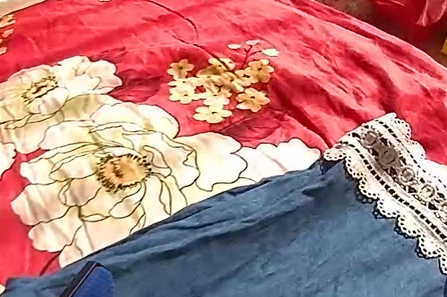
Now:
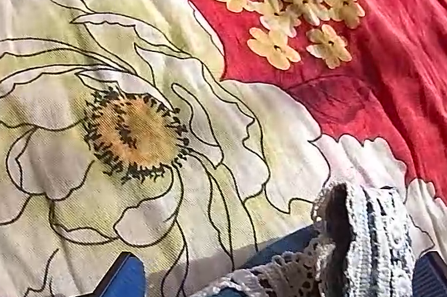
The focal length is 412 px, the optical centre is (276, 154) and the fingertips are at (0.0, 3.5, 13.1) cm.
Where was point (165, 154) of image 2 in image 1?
[137, 177]
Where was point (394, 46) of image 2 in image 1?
[299, 80]
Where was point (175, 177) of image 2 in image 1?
[142, 185]
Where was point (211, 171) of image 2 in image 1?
[162, 179]
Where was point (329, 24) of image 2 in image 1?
[250, 87]
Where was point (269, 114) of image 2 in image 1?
[203, 146]
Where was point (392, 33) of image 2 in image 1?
[299, 73]
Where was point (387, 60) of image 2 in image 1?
[296, 90]
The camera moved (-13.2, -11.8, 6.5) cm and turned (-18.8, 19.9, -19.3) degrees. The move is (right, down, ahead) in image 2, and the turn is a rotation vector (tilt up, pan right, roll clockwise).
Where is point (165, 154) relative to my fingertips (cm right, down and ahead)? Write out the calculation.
In image 1: (137, 177)
Lens distortion: small
Corrected for the turn = (137, 177) rotated by (18.8, -19.9, 19.3) degrees = (-40, -62)
Shift in y = -62 - 154 = -216 px
Pixels from centre = -62 - 154 = -216 px
Depth = (focal length * move down - pixels from centre * move ahead) / shift = (412 * (-11.8) - (-216) * 6.5) / (-216) = (-4861.6 - (-1404)) / (-216) = -3457.6 / (-216) = 16.0 cm
Right of the camera = (x - centre x) * depth / focal length = (165 - 276) * 16.0 / 412 = -4.3 cm
Down from the camera = (y - centre y) * depth / focal length = (154 - 154) * 16.0 / 412 = 0.0 cm
From the fingertips = (right, down, depth) - fingertips = (-4.3, 0.0, 16.0) - (0.0, 3.5, 13.1) = (-4.3, -3.5, 2.9) cm
Between the fingers? no
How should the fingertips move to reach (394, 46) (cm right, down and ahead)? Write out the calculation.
In image 1: (299, 80)
Lens distortion: small
Corrected for the turn = (299, 80) rotated by (18.8, -19.9, 19.3) degrees = (201, -90)
Shift in x = 201 - 394 = -193 px
Pixels from centre = 201 - 276 = -75 px
Depth = (focal length * move right - pixels from centre * move ahead) / shift = (412 * (-13.2) - (-75) * 6.5) / (-193) = (-5438.4 - (-487.5)) / (-193) = -4950.9 / (-193) = 25.7 cm
Right of the camera ~ 7.8 cm
Down from the camera ~ -7.1 cm
From the fingertips = (right, down, depth) - fingertips = (7.8, -7.1, 25.7) - (0.0, 3.5, 13.1) = (7.8, -10.6, 12.6) cm
Between the fingers? no
